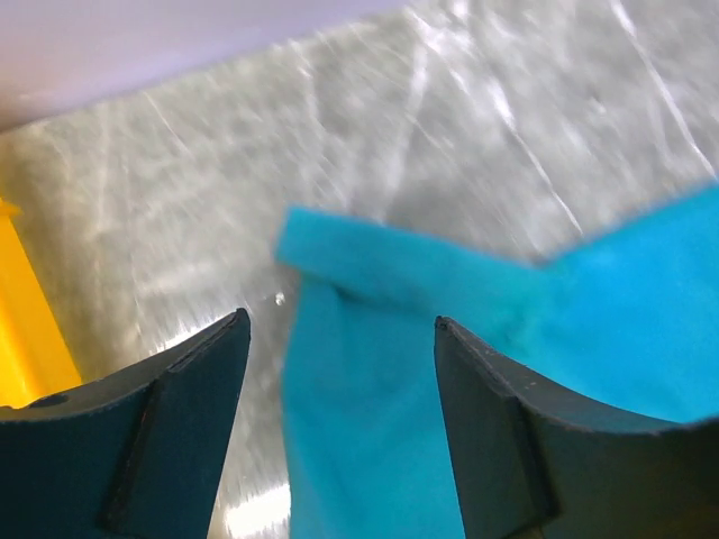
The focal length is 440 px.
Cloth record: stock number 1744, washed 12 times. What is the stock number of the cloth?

The cloth's stock number is 1744.

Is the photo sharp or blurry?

It is rather blurry, especially on the cloth and the surface beneath it.

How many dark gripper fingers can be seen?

Two gripper fingers can be seen.

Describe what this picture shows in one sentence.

Two dark gripper fingers are over a crumpled teal-blue cloth on a grey marbled surface, with part of a yellow object at the left edge and a pale lilac-grey area along the top left.

59 centimeters: is the point located at <630, 303> farther than that from the camera? Yes or no?

No

